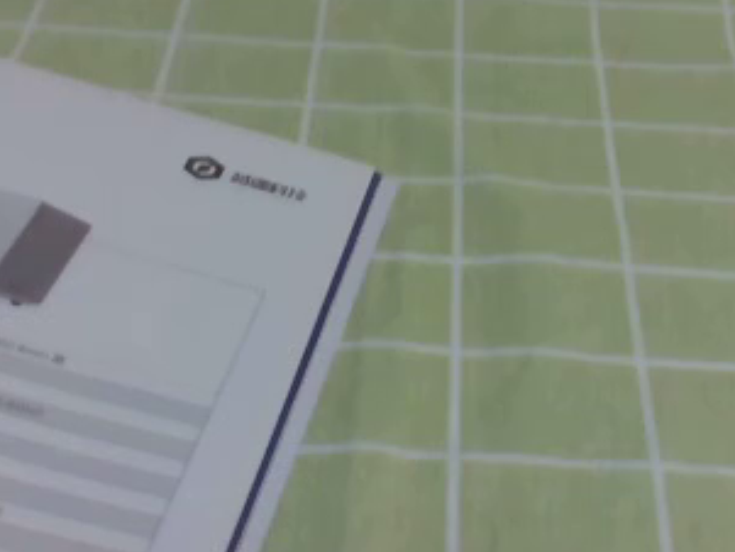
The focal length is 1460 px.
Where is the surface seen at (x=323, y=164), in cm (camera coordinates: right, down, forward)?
(-1.3, -3.4, 44.8)

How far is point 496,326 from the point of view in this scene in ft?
1.268

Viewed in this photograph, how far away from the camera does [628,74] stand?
506mm

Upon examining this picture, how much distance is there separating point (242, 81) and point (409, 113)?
0.185ft

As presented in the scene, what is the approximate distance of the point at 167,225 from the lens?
0.412m

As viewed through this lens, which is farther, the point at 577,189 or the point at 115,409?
the point at 577,189

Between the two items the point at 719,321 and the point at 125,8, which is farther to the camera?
the point at 125,8

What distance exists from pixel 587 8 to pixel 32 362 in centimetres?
27.4

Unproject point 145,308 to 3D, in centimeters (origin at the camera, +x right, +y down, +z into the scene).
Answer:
(-5.7, 0.9, 38.0)

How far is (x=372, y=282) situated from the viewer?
15.78 inches

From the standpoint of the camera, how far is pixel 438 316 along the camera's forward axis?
1.278 ft

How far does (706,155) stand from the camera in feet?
1.521

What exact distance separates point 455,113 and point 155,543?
0.690ft

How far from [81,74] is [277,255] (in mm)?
122

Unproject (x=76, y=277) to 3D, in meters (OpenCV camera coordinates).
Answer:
(-0.076, 0.001, 0.388)

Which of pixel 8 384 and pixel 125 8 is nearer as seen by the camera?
pixel 8 384

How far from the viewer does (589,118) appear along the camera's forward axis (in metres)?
0.480

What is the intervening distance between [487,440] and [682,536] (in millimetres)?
52

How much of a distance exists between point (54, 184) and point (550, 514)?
178 mm

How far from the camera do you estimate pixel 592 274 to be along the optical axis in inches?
16.08

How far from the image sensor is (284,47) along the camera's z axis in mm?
509
